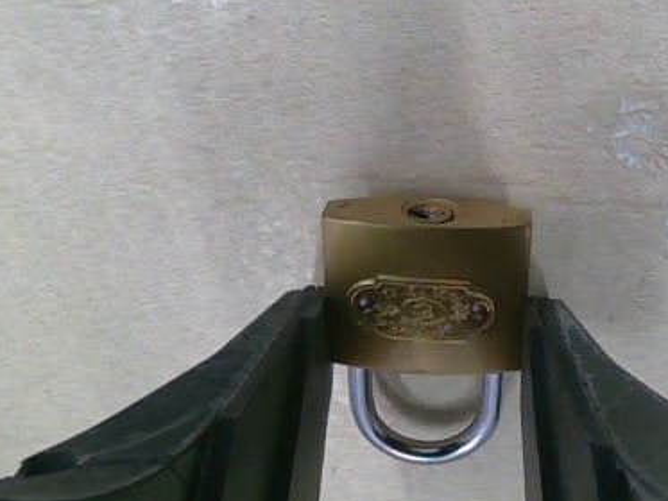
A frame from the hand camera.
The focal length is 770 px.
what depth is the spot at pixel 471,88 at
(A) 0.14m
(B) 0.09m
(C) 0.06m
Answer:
(A) 0.14m
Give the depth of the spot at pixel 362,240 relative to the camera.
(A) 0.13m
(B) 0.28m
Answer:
(A) 0.13m
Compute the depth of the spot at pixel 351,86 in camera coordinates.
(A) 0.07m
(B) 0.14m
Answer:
(B) 0.14m
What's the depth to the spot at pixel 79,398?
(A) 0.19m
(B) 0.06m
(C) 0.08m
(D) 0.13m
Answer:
(A) 0.19m
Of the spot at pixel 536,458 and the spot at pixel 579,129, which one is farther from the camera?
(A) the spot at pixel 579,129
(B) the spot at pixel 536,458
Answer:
(A) the spot at pixel 579,129
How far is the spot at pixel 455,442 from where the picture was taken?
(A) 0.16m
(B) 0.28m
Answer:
(A) 0.16m
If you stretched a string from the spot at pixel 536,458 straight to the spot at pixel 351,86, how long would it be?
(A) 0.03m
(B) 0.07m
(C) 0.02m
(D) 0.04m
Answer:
(B) 0.07m
